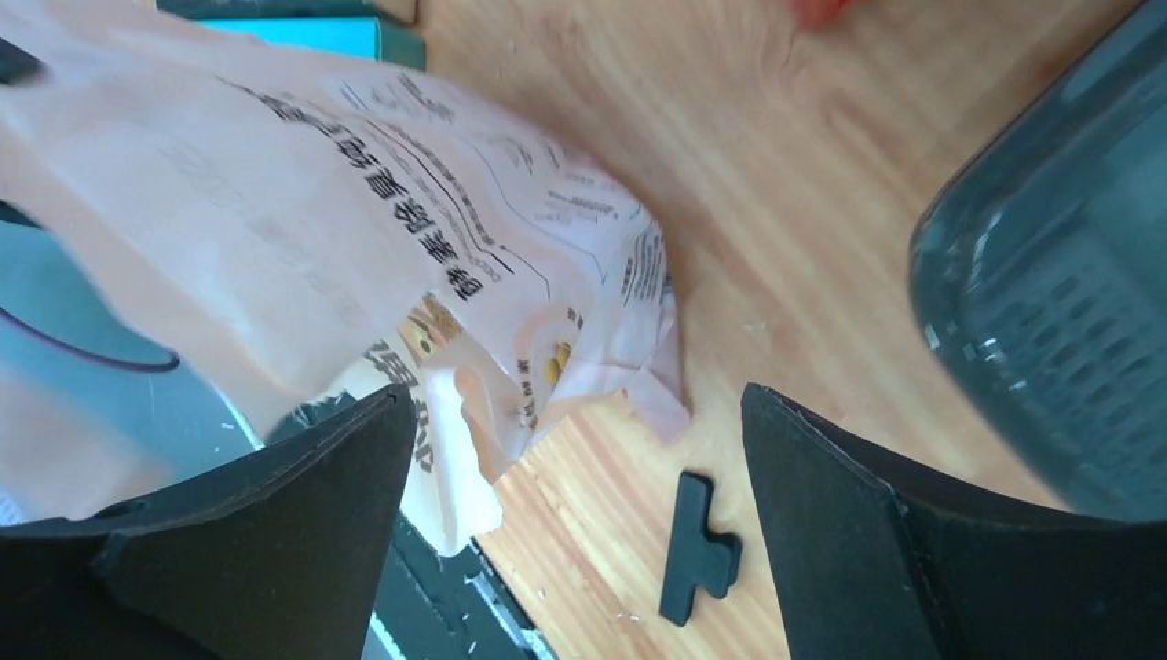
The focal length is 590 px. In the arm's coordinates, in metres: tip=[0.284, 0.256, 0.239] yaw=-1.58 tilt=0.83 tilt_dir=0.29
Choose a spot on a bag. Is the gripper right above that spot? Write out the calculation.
Bag: at (346, 234)
Where the gripper would land: (687, 323)
Offset right in the image ~ -0.058 m
Offset up in the image ~ 0.042 m
Image right, in the arm's axes = (cos(yaw), sin(yaw)) = (cos(-1.58), sin(-1.58)) = (-0.009, -1.000)
Image up, in the arm's axes = (-sin(yaw), cos(yaw)) = (1.000, -0.009)
Move = offset right * image right + offset up * image up = -0.058 * (-0.009, -1.000) + 0.042 * (1.000, -0.009) = (0.043, 0.058) m
New position = tip + move = (0.284, 0.256) + (0.043, 0.058) = (0.327, 0.314) m
Length of the move = sqrt(0.043**2 + 0.058**2) = 0.072 m
Lined up (within 0.02 m)? 0.072 >= 0.02, so no
